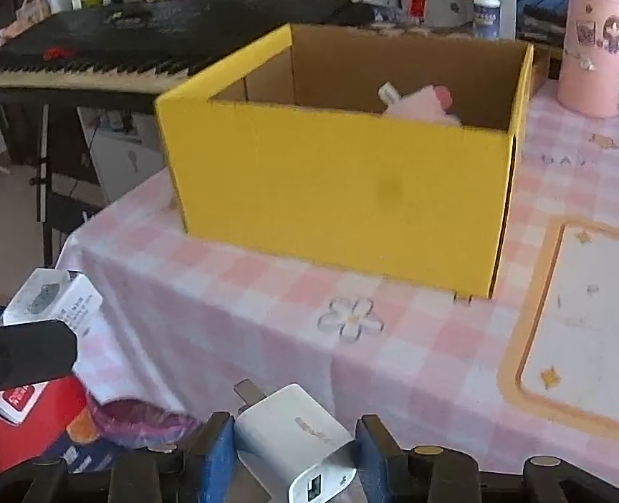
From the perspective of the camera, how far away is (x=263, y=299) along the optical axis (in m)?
0.355

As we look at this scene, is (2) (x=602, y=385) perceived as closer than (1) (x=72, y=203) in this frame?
Yes

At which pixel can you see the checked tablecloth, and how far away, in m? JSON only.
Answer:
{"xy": [241, 282], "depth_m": 0.369}

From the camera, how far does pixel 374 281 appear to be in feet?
1.181

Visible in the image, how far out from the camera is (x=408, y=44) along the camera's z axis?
1.503 ft

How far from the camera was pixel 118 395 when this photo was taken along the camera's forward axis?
1.857 feet

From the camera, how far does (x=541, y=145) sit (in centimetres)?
51.5

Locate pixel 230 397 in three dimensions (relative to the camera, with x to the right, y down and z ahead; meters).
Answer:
(-0.063, 0.116, 0.415)

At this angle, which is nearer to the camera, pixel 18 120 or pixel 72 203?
pixel 72 203

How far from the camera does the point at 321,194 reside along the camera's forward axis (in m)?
0.341

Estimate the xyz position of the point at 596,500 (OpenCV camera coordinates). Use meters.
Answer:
(0.047, 0.039, 0.071)

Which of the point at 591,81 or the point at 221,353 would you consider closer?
the point at 221,353

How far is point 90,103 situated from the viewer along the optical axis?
0.794 metres

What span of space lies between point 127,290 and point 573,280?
343 millimetres

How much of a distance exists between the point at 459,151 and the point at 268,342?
0.167 m

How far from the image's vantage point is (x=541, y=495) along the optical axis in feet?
0.239

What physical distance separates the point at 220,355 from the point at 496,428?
20.6 centimetres

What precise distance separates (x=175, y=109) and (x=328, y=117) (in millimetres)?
111
